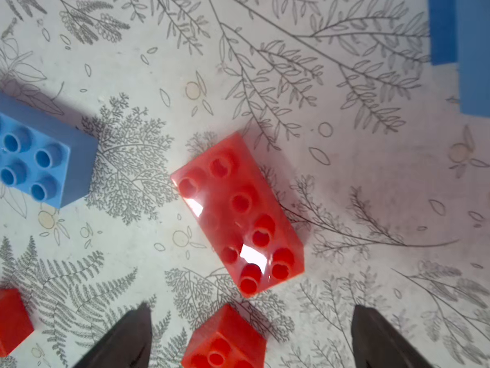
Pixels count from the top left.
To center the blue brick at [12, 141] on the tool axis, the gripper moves four inches to the left and two inches up.
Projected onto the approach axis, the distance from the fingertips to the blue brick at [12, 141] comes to two inches.
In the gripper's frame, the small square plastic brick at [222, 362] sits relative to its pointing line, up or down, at two inches down.
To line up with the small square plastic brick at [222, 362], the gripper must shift left.
